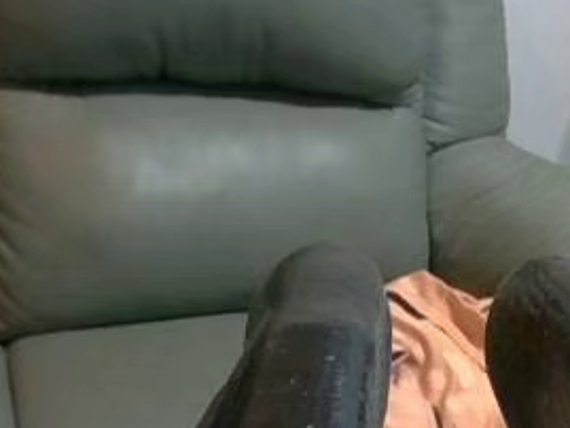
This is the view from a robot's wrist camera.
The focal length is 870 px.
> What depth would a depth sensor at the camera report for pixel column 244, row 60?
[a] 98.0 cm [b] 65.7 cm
[a] 98.0 cm
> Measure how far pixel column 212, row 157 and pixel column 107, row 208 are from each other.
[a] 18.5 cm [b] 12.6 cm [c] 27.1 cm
[b] 12.6 cm
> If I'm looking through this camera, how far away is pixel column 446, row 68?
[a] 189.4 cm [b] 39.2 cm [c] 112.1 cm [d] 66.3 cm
[c] 112.1 cm
